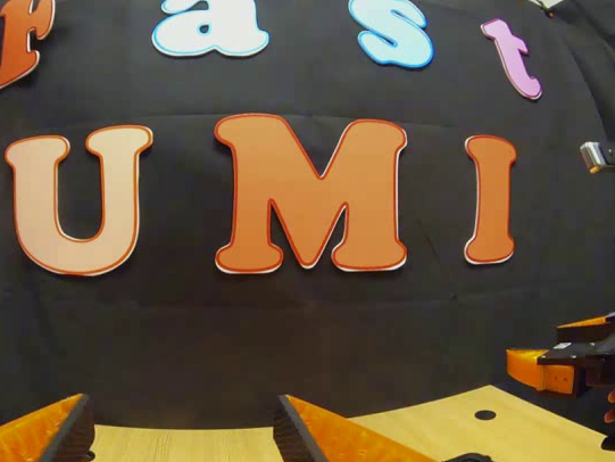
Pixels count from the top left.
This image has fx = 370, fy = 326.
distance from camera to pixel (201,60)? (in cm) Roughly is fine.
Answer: 65 centimeters.
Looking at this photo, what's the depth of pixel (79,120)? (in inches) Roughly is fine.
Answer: 23 inches.
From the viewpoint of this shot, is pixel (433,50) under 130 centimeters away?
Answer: Yes.
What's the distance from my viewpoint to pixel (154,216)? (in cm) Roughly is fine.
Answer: 62 centimeters.
